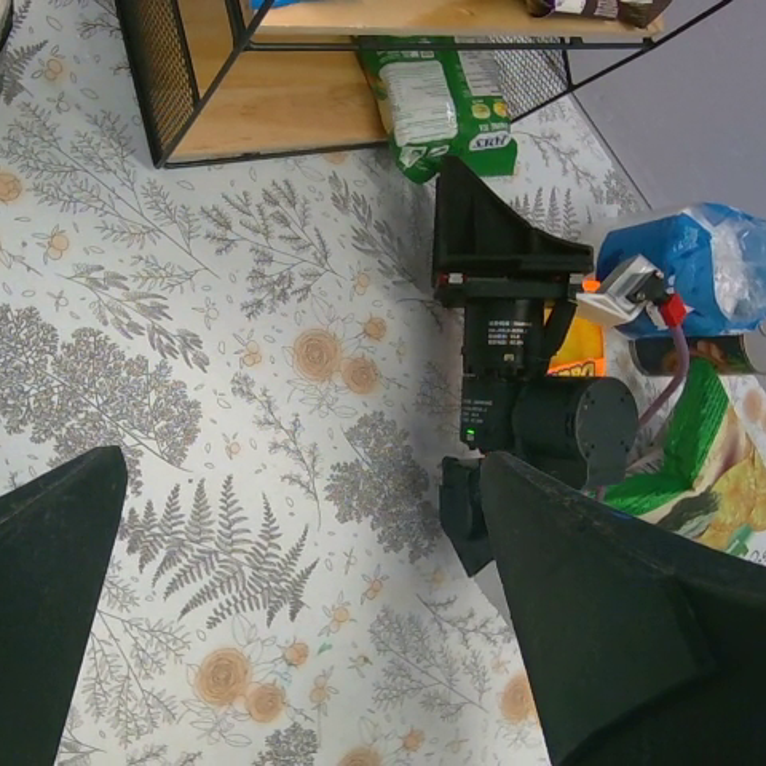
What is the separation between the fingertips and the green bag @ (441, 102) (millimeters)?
406 mm from the fingertips.
